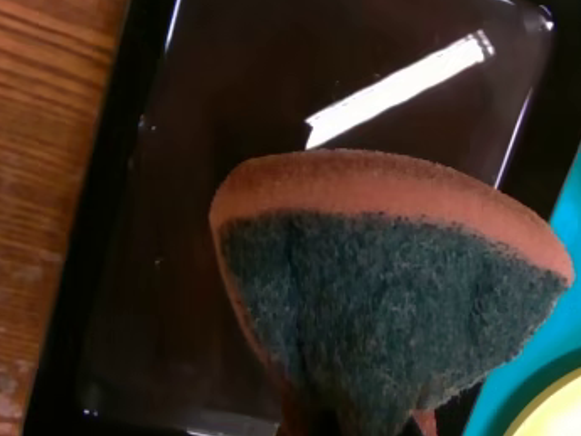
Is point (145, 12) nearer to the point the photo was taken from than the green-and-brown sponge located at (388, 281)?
No.
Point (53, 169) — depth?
About 252 millimetres.
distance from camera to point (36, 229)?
About 257 millimetres.
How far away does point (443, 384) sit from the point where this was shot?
About 78 millimetres.
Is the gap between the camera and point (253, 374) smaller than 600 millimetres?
Yes.
